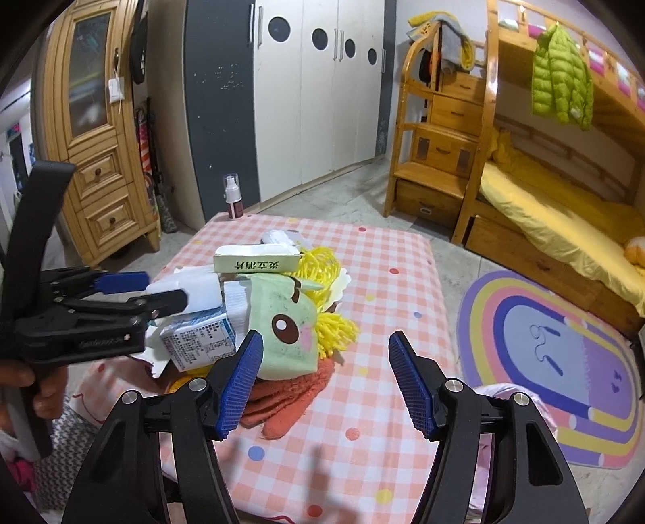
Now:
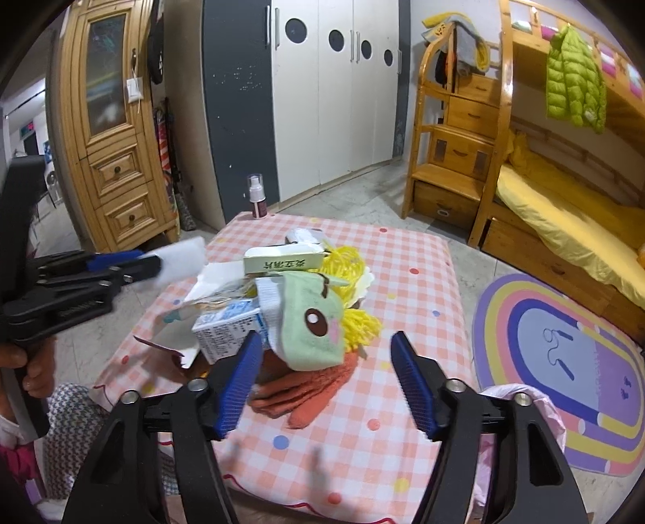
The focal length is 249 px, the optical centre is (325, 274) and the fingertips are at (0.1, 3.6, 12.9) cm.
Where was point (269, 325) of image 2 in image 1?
[235, 331]
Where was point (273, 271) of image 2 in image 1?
[243, 274]
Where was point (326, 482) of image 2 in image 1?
[305, 494]
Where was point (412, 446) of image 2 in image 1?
[394, 455]
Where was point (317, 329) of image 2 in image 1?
[286, 336]
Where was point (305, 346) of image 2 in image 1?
[274, 354]
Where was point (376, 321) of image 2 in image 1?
[352, 325]
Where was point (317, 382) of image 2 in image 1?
[290, 391]
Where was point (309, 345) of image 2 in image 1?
[278, 353]
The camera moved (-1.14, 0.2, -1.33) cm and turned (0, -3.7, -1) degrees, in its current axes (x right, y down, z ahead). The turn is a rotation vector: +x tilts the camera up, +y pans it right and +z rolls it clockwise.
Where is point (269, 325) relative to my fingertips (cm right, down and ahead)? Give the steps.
Same point in image 1: (235, 331)
Lens distortion: too large to triangulate
Depth by eye ≈ 19.4 cm
Right of the camera ≈ -4.6 cm
Down from the camera ≈ 4.1 cm
From the fingertips = (right, down, depth) − fingertips = (-4.6, 4.1, 19.4) − (0.1, 3.6, 12.9) = (-4.7, 0.5, 6.5) cm
Between the fingers? no
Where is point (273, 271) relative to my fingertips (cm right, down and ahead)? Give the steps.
Same point in image 1: (243, 274)
Lens distortion: too large to triangulate
Depth by eye ≈ 22.7 cm
Right of the camera = (x − centre x) × depth / focal length = (273 − 325) × 22.7 / 249 = -4.7 cm
Down from the camera = (y − centre y) × depth / focal length = (271 − 274) × 22.7 / 249 = -0.3 cm
From the fingertips = (right, down, depth) − fingertips = (-4.7, -0.3, 22.7) − (0.1, 3.6, 12.9) = (-4.8, -3.9, 9.8) cm
Between the fingers? no
